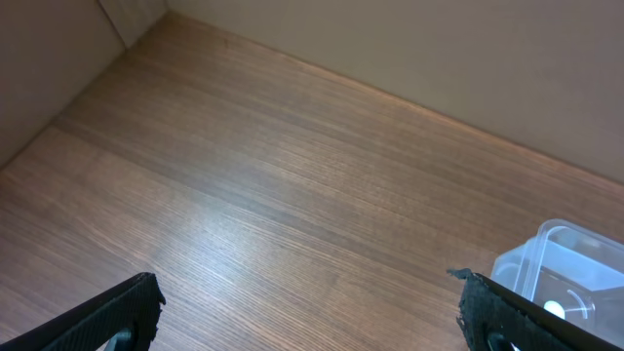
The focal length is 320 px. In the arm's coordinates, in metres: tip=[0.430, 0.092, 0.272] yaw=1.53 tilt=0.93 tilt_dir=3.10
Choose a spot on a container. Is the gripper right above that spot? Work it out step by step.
Container: pixel (562, 271)
Going straight down, the gripper lands at: (309, 324)
Gap right in the image ≈ 0.287 m
Gap up in the image ≈ 0.057 m
Image right, in the arm's axes = (cos(yaw), sin(yaw)) = (cos(1.53), sin(1.53)) = (0.041, 0.999)
Image up, in the arm's axes = (-sin(yaw), cos(yaw)) = (-0.999, 0.041)
Move = gap right × image right + gap up × image up = 0.287 × (0.041, 0.999) + 0.057 × (-0.999, 0.041) = (-0.045, 0.289) m
Goal = tip + move = (0.430, 0.092) + (-0.045, 0.289) = (0.385, 0.381) m
Length of the move = √((-0.045)² + 0.289²) = 0.292 m
Lined up (within 0.02 m)? 0.292 ≥ 0.02, so no
